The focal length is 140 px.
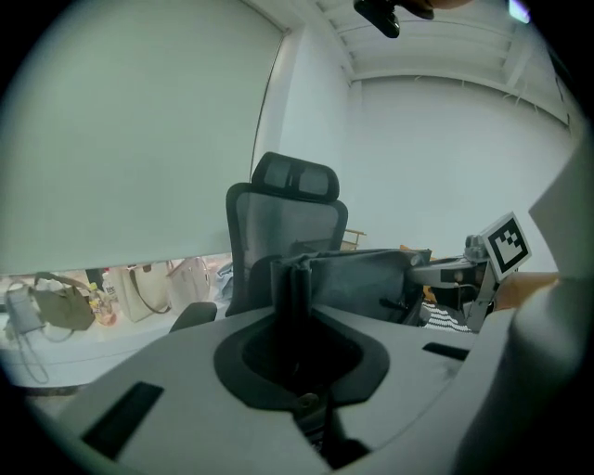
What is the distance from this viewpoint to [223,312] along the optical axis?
25.18 inches

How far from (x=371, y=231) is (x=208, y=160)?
1.589 m

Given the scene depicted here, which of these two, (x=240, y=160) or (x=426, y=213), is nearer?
(x=240, y=160)

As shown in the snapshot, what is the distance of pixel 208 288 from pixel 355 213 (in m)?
1.562

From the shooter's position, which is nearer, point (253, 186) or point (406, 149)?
point (253, 186)

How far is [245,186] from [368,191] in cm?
139.2

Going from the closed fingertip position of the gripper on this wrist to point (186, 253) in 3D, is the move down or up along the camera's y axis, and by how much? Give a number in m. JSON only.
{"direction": "down", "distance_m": 0.042}

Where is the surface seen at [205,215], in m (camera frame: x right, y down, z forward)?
(-0.505, -0.114, 0.698)

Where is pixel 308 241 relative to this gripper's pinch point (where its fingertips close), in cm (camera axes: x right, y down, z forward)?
(4.5, -2.9, 50.3)

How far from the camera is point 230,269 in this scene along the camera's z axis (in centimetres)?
85.9

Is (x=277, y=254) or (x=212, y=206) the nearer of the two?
(x=277, y=254)

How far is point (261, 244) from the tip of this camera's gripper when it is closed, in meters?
0.457

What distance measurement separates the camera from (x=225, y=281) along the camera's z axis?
0.732 metres

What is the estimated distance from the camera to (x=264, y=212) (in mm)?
556

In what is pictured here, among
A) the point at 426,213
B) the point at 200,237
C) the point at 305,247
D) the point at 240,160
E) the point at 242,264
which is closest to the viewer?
the point at 242,264

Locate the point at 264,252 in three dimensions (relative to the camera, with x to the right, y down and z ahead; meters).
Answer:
(-0.125, 0.066, 0.544)

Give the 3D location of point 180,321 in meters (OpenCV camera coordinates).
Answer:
(-0.270, 0.199, 0.242)

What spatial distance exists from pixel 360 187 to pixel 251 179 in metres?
1.379

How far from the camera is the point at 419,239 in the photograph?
3.872ft

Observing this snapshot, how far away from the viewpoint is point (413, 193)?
1176 millimetres

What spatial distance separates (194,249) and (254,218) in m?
0.446

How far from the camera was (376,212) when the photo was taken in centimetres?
141.3

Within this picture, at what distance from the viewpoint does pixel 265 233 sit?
1.816ft

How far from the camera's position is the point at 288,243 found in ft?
1.903

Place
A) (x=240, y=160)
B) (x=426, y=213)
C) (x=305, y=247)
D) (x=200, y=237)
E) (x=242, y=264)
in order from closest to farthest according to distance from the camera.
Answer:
1. (x=242, y=264)
2. (x=305, y=247)
3. (x=200, y=237)
4. (x=240, y=160)
5. (x=426, y=213)

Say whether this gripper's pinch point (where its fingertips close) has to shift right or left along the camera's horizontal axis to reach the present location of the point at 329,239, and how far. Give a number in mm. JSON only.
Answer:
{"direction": "right", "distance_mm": 149}

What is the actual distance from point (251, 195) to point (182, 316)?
18.35 inches
